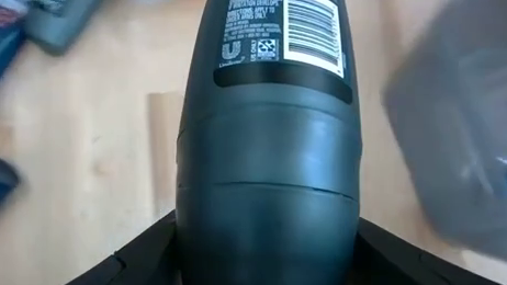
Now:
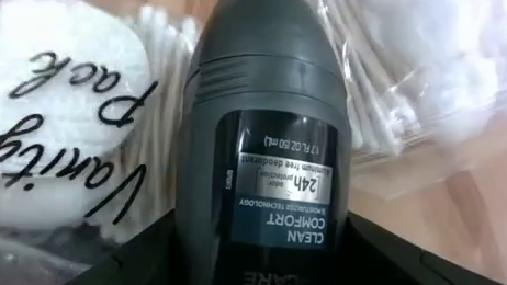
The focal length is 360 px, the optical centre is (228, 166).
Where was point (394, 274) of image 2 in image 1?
on the gripper
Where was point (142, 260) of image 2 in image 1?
on the gripper
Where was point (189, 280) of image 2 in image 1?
on the gripper
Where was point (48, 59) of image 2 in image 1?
out of view
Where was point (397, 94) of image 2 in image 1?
out of view
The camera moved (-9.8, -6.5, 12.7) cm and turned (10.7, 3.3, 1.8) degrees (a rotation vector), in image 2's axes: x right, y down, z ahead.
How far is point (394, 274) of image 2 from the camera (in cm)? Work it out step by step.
Match in image 1: it moves with the camera, so can't triangulate
Depth by eye ≈ 6.9 cm
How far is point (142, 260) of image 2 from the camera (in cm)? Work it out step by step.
Match in image 1: it moves with the camera, so can't triangulate
Depth by eye ≈ 7.2 cm
